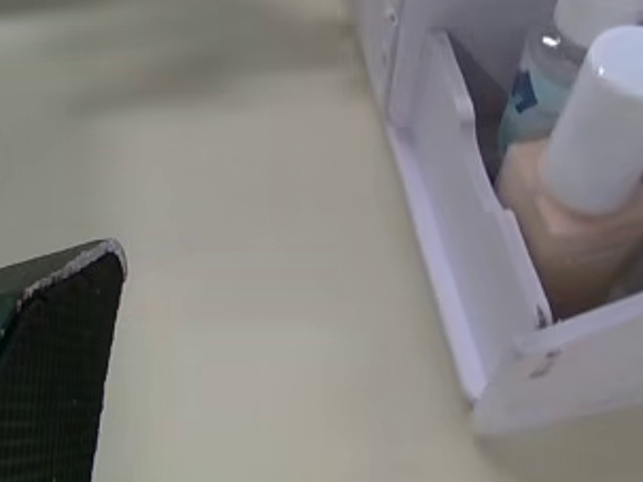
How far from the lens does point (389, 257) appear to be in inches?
11.58

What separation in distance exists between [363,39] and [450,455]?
15.6 cm

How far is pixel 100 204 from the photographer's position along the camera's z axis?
11.88 inches

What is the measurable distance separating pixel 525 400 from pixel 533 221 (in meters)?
0.051

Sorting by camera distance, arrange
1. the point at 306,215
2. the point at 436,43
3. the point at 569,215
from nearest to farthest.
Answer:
1. the point at 569,215
2. the point at 436,43
3. the point at 306,215

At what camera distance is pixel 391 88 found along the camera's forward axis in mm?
291

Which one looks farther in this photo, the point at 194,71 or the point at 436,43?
the point at 194,71

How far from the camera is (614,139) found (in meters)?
0.190

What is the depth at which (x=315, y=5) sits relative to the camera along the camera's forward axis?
350 mm

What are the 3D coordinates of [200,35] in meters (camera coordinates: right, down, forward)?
(-0.049, -0.084, 0.341)

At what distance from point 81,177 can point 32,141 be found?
26 millimetres

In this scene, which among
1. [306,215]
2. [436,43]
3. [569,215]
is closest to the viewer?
[569,215]

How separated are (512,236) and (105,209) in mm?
150

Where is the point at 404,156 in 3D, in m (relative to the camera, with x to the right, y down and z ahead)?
(0.029, -0.030, 0.297)

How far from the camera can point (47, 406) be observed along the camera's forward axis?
0.255 ft

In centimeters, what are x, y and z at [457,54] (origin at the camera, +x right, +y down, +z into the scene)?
(4.4, -6.1, 27.1)

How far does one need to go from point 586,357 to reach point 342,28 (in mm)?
184

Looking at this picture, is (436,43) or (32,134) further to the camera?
(32,134)

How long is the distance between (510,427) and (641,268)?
6.5cm

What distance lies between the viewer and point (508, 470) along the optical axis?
259 mm

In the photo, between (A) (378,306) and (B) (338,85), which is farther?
(B) (338,85)

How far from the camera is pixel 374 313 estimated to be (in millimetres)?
284

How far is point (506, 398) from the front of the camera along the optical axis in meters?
0.230
